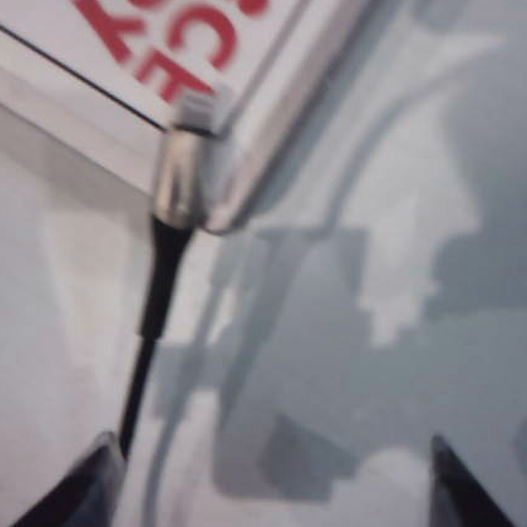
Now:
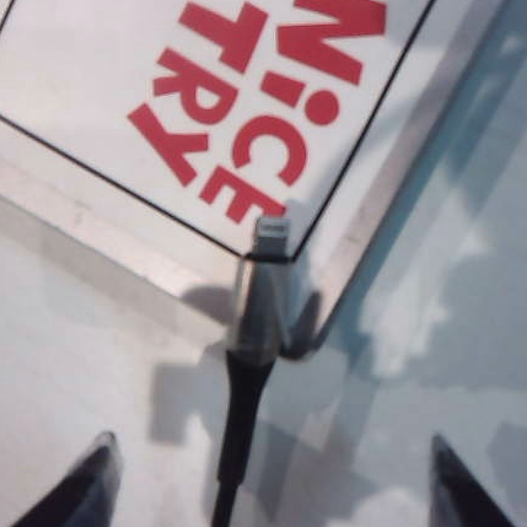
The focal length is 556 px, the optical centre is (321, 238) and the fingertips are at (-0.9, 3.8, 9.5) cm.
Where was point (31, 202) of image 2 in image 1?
out of view
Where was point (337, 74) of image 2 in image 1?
out of view
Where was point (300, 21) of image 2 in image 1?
out of view
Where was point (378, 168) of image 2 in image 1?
[301, 61]
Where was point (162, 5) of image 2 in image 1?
out of view
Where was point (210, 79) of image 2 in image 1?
out of view
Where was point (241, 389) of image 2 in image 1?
[162, 251]
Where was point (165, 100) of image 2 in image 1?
out of view
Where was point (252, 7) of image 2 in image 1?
out of view
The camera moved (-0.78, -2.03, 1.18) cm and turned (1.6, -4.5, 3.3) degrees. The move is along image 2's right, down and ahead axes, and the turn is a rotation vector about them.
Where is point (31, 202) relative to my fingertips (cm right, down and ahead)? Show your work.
In image 1: out of view, so can't triangulate
Depth by eye ≈ 11.4 cm
Right of the camera = (x - centre x) · depth / focal length = (31 - 321) · 11.4 / 556 = -5.9 cm
Down from the camera = (y - centre y) · depth / focal length = (202 - 238) · 11.4 / 556 = -0.7 cm
From the fingertips = (right, down, depth) - fingertips = (-5.9, -0.7, 11.4) - (-0.9, 3.8, 9.5) = (-5.0, -4.5, 1.9) cm
Between the fingers? no
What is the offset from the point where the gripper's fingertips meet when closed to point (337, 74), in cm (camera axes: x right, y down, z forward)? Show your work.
In image 1: out of view, so can't triangulate
Depth by eye ≈ 10.3 cm
Right of the camera = (x - centre x) · depth / focal length = (337 - 321) · 10.3 / 556 = 0.3 cm
Down from the camera = (y - centre y) · depth / focal length = (74 - 238) · 10.3 / 556 = -3.0 cm
From the fingertips = (right, down, depth) - fingertips = (0.3, -3.0, 10.3) - (-0.9, 3.8, 9.5) = (1.2, -6.8, 0.8) cm
Between the fingers? no
